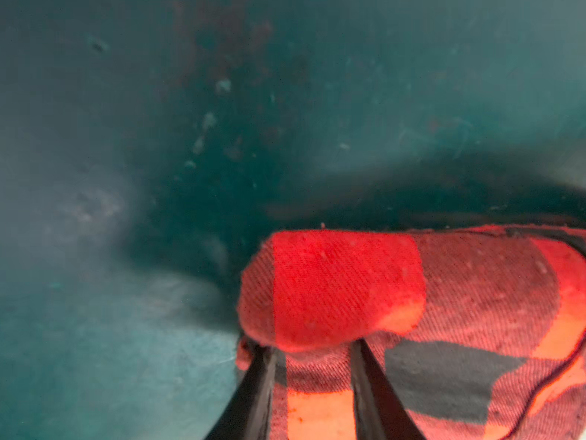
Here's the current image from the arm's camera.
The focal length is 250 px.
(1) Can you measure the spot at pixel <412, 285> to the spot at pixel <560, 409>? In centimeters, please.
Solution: Best guess: 9.5 cm.
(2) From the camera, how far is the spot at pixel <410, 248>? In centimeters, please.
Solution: It's about 7.7 cm away.
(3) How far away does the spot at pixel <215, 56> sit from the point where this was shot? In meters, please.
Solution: Approximately 0.051 m.
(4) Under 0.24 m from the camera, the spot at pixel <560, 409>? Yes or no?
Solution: yes
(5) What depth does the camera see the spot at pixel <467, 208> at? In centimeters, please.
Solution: Roughly 8.6 cm from the viewpoint.
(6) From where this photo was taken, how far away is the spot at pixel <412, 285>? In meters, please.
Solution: Looks like 0.076 m.
